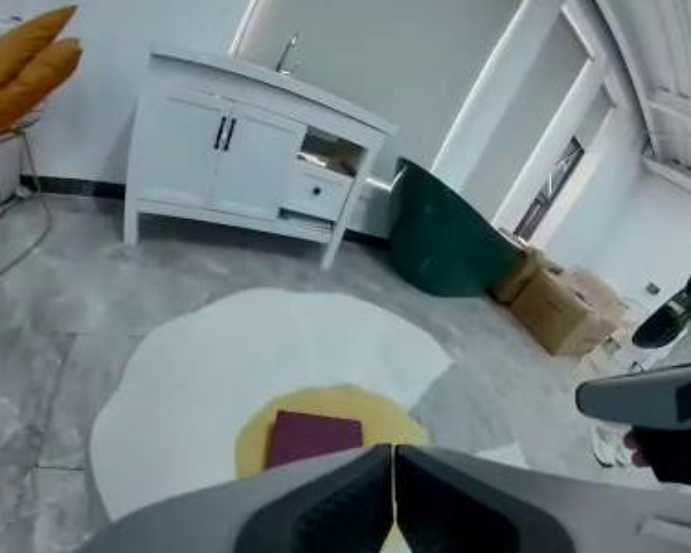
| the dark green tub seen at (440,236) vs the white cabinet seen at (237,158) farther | The dark green tub |
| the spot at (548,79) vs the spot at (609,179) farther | The spot at (609,179) |
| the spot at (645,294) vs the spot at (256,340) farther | The spot at (645,294) |
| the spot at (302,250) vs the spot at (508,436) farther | The spot at (302,250) |
